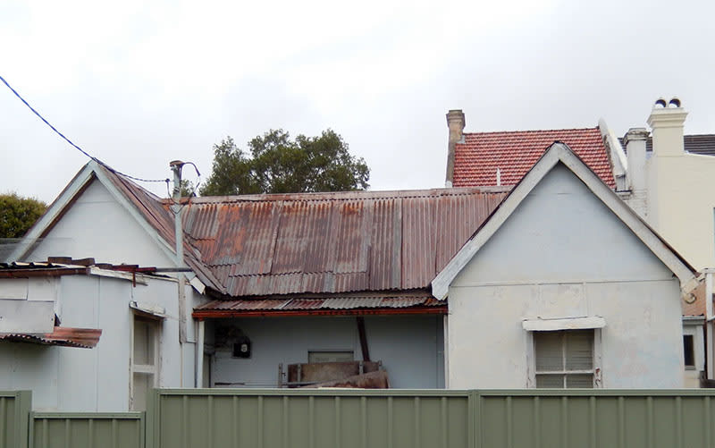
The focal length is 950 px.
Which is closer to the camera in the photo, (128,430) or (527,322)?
(128,430)

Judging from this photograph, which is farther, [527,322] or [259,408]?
[527,322]

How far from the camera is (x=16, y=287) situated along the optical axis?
11133 millimetres

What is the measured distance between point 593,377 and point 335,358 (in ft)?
14.3

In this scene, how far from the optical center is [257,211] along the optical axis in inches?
685

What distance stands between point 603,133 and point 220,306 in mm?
15624

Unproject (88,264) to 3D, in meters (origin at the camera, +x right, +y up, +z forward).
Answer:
(-3.26, -0.49, 11.54)

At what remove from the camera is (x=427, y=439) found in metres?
8.38

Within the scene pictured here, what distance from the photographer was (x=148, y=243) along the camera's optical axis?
14.6 metres

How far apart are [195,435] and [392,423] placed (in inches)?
69.9

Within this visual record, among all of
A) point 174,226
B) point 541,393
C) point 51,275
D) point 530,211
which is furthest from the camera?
point 174,226

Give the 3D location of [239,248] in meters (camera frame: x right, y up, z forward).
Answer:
(-2.06, -0.42, 16.55)

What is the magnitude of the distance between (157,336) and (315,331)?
9.76 feet

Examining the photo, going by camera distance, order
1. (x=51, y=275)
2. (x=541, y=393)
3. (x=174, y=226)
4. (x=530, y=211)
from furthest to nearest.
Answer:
(x=174, y=226) > (x=530, y=211) > (x=51, y=275) > (x=541, y=393)

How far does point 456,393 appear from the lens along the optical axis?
27.5 feet

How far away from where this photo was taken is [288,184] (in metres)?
38.6

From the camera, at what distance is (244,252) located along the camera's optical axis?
16.4 meters

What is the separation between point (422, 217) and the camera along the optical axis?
16.8 metres

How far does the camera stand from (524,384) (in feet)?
42.9

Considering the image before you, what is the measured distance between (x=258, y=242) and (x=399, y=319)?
9.87 feet

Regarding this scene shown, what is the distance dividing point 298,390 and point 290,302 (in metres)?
6.61

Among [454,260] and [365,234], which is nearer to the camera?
[454,260]

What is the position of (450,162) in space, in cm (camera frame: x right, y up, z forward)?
(265, 175, 2706)
